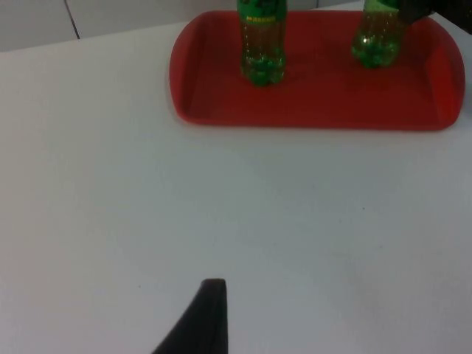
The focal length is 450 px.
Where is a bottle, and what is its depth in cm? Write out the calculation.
Pixel: (262, 18)
Edges: (243, 42), (283, 42)
Size in the image = 283 - 243 = 40 px
Physical size: about 5.2 cm
Distance from the camera = focal length * physical size / size in the image = 450 * 5.2 / 40 = 58.5 cm
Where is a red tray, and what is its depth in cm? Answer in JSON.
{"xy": [327, 90], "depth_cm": 60.8}
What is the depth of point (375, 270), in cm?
44.2
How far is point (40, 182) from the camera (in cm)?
52.9
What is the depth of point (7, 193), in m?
0.520
